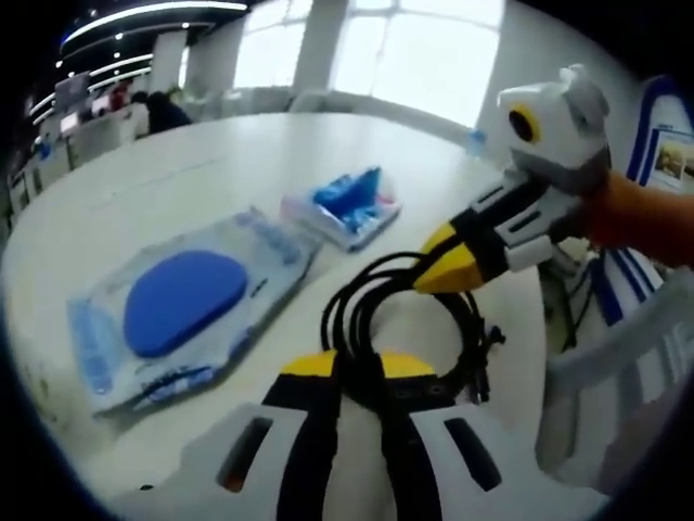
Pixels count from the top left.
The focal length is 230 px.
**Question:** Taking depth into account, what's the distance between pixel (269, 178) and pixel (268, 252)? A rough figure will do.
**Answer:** 193 mm.

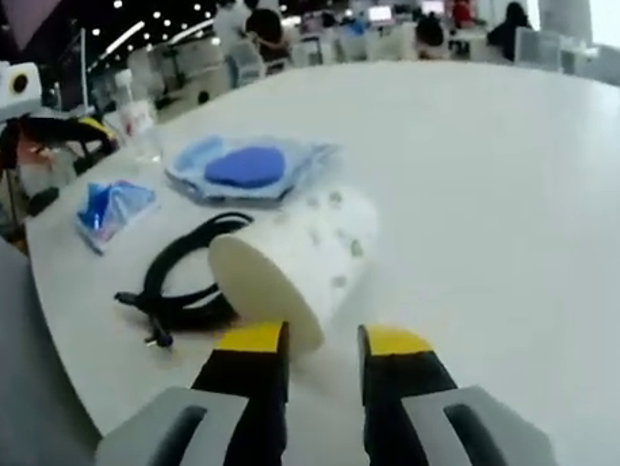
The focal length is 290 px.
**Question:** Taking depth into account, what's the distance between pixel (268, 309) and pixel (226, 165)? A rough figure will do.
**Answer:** 250 mm.

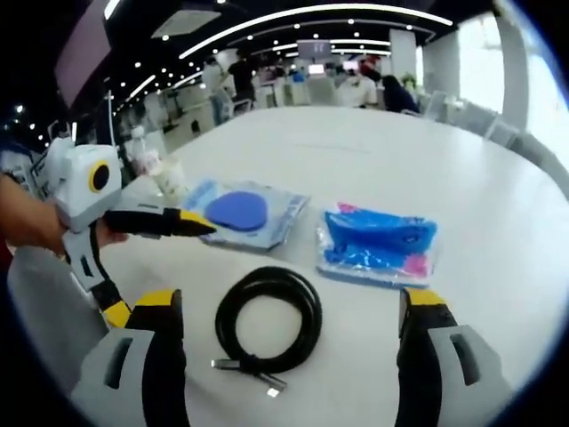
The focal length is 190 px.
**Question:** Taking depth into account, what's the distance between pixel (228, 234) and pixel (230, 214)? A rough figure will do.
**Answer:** 37 mm.

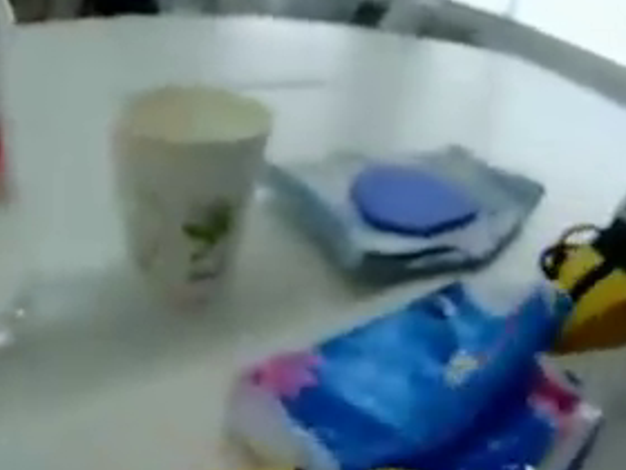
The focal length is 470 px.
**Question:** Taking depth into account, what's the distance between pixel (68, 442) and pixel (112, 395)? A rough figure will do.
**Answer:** 26 mm.

